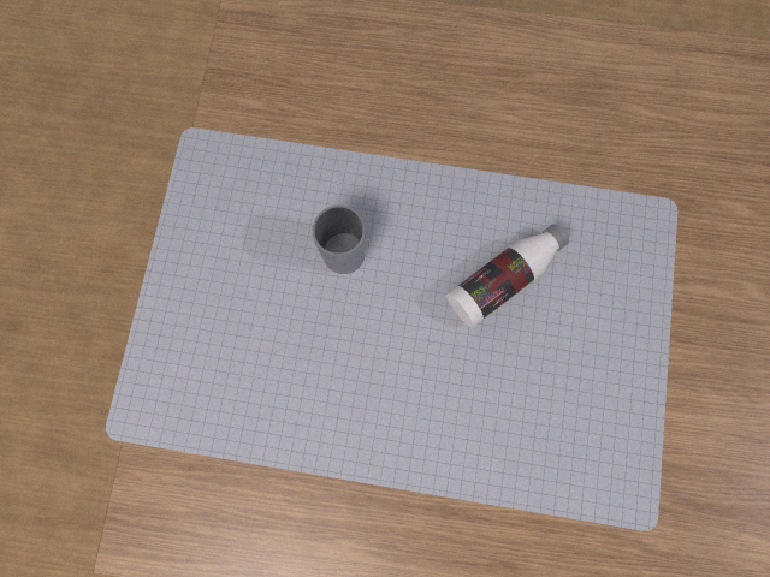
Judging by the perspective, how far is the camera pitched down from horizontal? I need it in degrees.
76 deg

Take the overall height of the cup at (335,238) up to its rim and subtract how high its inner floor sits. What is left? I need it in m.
0.081 metres

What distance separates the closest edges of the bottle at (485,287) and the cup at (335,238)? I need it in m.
0.107 metres

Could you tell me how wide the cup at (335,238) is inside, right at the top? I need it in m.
0.053 metres

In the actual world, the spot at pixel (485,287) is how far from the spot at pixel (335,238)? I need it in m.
0.192 metres

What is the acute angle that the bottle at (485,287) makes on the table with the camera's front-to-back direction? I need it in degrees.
54 deg

